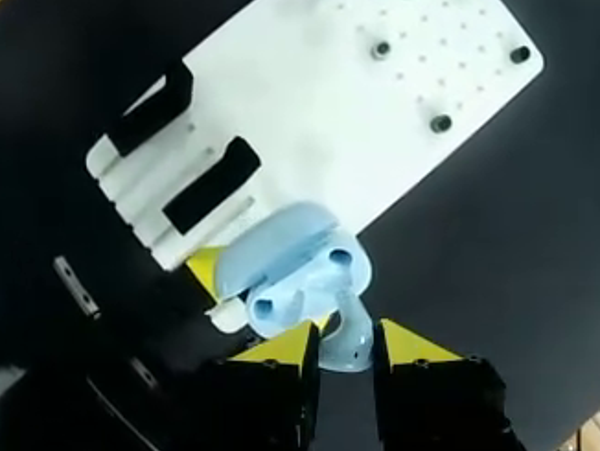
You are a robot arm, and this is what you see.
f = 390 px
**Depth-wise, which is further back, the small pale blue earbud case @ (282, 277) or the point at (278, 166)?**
the point at (278, 166)

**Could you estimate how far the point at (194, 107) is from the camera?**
approx. 234mm

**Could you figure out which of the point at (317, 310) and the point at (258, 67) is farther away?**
the point at (258, 67)

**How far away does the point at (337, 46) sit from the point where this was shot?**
approx. 225mm

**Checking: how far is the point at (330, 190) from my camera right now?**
approx. 241mm

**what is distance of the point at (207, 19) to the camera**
approx. 230mm

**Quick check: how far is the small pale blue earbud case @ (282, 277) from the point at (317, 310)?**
approx. 18mm

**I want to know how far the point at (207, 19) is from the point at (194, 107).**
approx. 62mm

